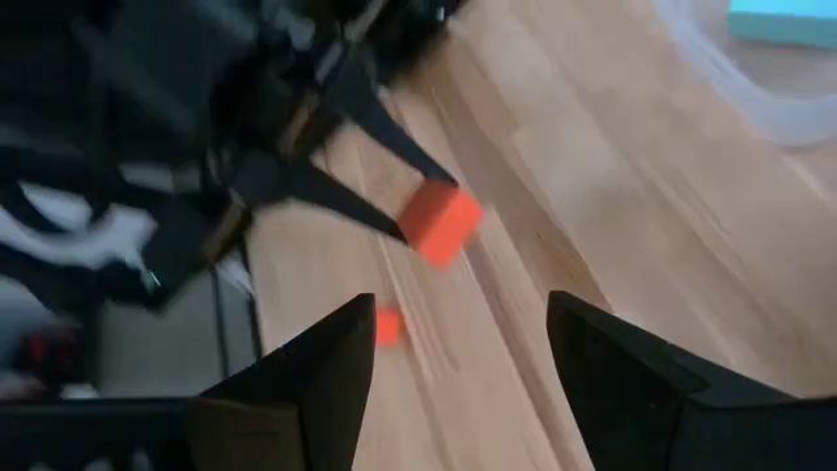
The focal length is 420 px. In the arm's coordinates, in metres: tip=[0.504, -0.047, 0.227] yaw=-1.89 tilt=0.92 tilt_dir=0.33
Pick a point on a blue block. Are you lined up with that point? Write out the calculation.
Blue block: at (786, 21)
Where the gripper would land if lowered vertically: (659, 352)
Error right in the image ~ 0.103 m
Error up in the image ~ 0.182 m
Image right, in the arm's axes = (cos(yaw), sin(yaw)) = (cos(-1.89), sin(-1.89)) = (-0.314, -0.949)
Image up, in the arm's axes = (-sin(yaw), cos(yaw)) = (0.949, -0.314)
Move = error right * image right + error up * image up = 0.103 * (-0.314, -0.949) + 0.182 * (0.949, -0.314) = (0.140, -0.155) m
New position = tip + move = (0.504, -0.047) + (0.140, -0.155) = (0.644, -0.202) m
Distance to move = sqrt(0.140**2 + (-0.155)**2) = 0.209 m
Lined up (within 0.02 m)? 0.209 >= 0.02, so no
